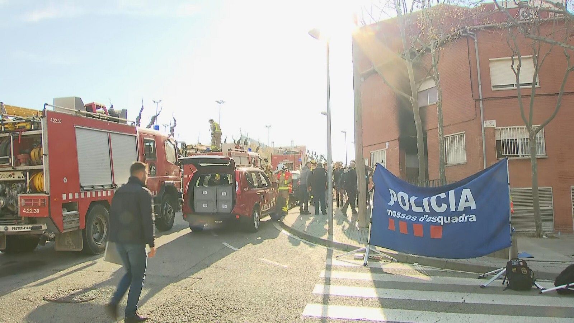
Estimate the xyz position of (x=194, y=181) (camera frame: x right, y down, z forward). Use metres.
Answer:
(-2.52, 0.53, 10.88)

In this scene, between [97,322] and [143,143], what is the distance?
22.3 feet

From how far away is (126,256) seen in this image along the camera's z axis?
4.64 metres

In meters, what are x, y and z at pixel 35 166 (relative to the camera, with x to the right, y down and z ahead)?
(-4.73, 0.09, 7.52)

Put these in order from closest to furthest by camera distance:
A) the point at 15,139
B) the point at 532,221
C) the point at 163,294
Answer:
the point at 163,294 < the point at 15,139 < the point at 532,221

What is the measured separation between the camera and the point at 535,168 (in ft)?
33.5

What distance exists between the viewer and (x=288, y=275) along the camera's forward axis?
263 inches

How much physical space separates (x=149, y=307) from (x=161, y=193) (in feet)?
21.2

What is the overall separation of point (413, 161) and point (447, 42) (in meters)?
5.54

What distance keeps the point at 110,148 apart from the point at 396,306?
7.16m

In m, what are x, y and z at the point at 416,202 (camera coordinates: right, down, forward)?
(2.31, 0.74, 7.15)

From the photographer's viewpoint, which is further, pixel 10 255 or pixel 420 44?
pixel 420 44

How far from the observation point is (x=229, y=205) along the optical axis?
10.5 m

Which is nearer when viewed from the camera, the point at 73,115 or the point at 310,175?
the point at 73,115

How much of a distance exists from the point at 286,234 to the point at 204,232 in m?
2.25

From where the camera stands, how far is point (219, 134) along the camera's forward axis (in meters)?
18.7

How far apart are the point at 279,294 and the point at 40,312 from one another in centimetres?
301

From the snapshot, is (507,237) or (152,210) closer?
(152,210)

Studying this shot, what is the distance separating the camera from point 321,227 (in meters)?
11.4

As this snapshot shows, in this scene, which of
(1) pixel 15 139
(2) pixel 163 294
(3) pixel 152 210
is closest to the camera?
(3) pixel 152 210

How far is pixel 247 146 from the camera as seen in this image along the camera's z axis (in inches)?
1441

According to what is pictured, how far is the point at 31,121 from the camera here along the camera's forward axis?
764cm

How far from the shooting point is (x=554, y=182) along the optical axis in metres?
11.3
